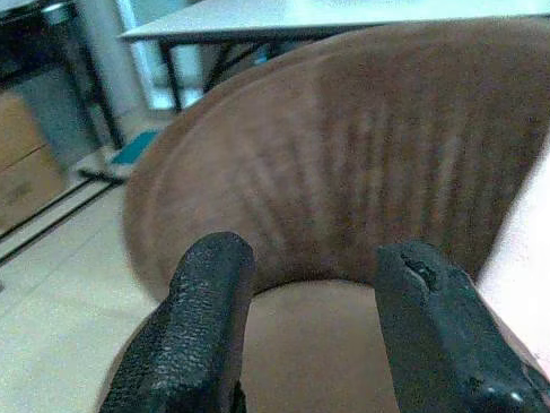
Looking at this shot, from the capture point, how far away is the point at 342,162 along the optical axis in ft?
2.19

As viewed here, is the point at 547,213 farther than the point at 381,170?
No

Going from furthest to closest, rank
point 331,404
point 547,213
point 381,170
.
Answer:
1. point 381,170
2. point 331,404
3. point 547,213

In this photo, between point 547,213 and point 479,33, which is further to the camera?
point 479,33

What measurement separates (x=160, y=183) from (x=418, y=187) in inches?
13.99

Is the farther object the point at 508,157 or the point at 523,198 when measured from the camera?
the point at 508,157

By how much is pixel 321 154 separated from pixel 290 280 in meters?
0.21

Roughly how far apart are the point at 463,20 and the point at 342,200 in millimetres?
297

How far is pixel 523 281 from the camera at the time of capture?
397 millimetres

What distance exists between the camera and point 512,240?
44.0 cm

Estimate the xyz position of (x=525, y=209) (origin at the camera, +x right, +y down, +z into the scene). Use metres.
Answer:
(0.244, 0.003, 0.442)

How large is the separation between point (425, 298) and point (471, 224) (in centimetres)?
56.6

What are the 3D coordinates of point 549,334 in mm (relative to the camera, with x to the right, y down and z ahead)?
(217, 101, 355)

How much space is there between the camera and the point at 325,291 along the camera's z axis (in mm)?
727

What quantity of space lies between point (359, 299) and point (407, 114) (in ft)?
0.92

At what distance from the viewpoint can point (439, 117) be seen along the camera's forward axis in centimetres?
60.0

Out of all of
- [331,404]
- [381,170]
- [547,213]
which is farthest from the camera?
[381,170]

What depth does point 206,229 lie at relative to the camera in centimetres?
66.7

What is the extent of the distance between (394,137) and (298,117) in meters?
0.14

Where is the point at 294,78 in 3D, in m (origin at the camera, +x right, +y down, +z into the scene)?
(0.029, -0.188, 0.688)

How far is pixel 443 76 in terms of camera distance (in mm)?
603

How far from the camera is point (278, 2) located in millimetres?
999

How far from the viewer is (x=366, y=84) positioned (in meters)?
0.65
